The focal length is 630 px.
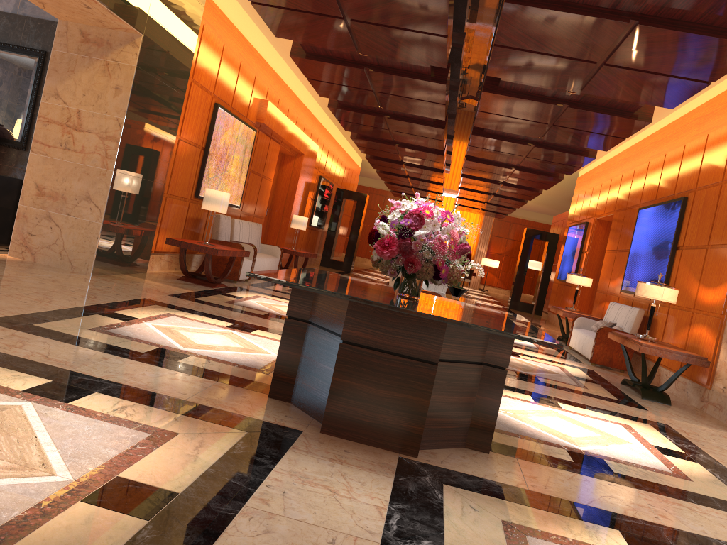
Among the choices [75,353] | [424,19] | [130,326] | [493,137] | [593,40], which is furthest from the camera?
[493,137]

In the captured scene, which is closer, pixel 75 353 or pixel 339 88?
pixel 75 353

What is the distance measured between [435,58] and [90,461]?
6.08m

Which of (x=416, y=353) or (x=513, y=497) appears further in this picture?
(x=416, y=353)

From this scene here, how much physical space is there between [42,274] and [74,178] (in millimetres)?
1243

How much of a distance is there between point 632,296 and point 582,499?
7710 millimetres

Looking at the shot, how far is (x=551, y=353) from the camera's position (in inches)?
368

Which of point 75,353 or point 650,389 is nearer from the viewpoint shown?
point 75,353

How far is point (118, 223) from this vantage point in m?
7.34

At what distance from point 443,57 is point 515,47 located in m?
1.03

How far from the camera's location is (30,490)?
2.04 m

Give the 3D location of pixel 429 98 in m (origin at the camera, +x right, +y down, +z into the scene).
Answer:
(0.97, -2.18, 9.20)

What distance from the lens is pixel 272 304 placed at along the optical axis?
794cm

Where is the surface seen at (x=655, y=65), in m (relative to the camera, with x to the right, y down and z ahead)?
(2.81, -1.75, 6.05)

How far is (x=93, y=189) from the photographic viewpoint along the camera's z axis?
7.02 metres

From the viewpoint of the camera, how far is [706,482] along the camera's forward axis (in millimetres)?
3985

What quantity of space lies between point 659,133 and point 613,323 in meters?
3.50

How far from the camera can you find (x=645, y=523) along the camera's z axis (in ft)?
9.82

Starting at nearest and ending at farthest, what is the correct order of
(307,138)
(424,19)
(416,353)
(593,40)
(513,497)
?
(513,497) < (416,353) < (593,40) < (424,19) < (307,138)

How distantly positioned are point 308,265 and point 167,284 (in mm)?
10652

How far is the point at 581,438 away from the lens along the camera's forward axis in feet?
14.5

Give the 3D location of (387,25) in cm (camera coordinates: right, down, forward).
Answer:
(26, -233, 662)

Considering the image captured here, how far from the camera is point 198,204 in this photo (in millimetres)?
9652
